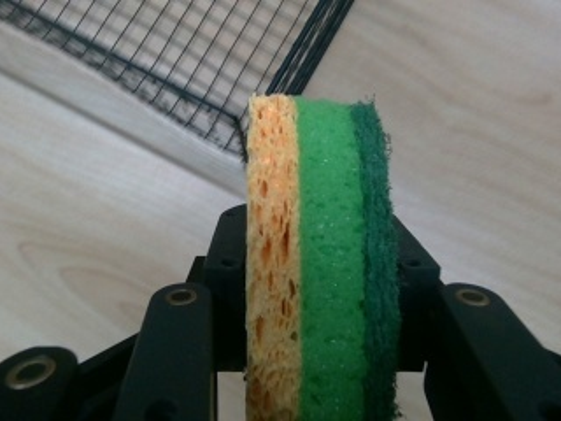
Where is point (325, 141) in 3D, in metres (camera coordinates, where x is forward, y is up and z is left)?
(0.071, 0.013, -0.008)

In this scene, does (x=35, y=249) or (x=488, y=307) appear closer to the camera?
(x=488, y=307)

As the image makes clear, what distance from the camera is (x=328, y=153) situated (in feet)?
0.230

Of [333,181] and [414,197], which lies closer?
[333,181]

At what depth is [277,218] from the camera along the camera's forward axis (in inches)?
2.64

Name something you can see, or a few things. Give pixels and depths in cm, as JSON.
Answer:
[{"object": "basket", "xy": [165, 60], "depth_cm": 22.7}, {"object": "layered sponge", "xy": [321, 264], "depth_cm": 6.5}]

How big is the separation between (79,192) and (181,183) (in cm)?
5.9

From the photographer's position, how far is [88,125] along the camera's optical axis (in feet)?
0.726

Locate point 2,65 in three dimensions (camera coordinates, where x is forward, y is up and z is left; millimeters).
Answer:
(225, 87, 168)

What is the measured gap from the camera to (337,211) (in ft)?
0.220

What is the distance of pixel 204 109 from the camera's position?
0.733ft

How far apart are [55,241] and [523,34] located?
30.5 centimetres

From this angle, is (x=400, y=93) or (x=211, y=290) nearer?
(x=211, y=290)

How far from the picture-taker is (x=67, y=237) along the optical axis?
21.2 centimetres

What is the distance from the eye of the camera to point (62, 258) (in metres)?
0.210

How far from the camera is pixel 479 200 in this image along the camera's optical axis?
21.9 centimetres

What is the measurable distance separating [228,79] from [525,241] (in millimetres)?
193

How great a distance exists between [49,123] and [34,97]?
2.0cm
